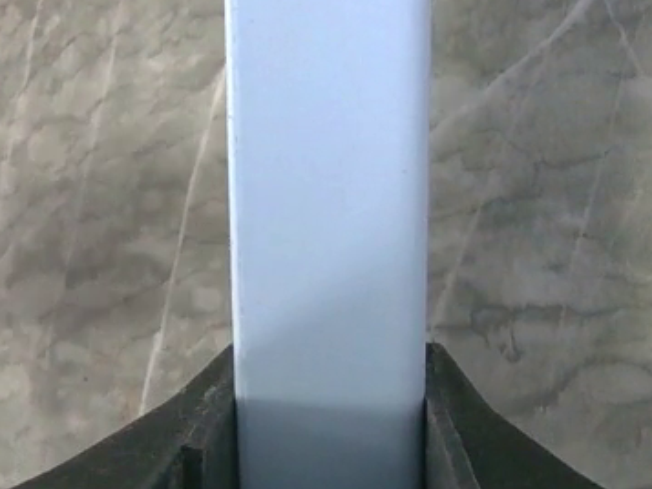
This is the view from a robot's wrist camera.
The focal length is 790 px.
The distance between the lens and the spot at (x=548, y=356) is 15.5 centimeters.
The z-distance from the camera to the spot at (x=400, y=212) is 11.1 centimeters.
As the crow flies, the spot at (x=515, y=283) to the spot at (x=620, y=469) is 4.1 centimeters.
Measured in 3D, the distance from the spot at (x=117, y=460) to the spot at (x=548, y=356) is 9.4 centimeters.
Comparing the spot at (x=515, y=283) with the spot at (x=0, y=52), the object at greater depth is the spot at (x=0, y=52).
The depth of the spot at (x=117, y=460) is 8.9 centimeters.
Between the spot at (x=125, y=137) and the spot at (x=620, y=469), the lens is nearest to the spot at (x=620, y=469).
